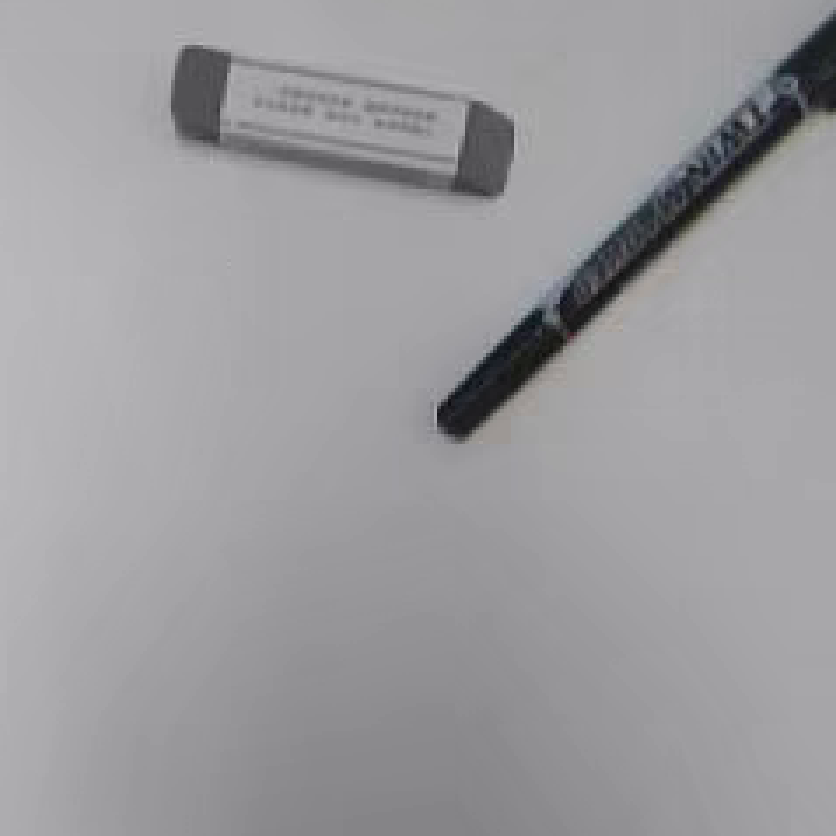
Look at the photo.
What's the depth to the eraser near (x=407, y=134)? -> about 323 millimeters
How long is the eraser near (x=407, y=134) physically? -> about 65 millimeters
How wide is the eraser near (x=407, y=134), so I know how far to open the claw? -> about 16 millimeters
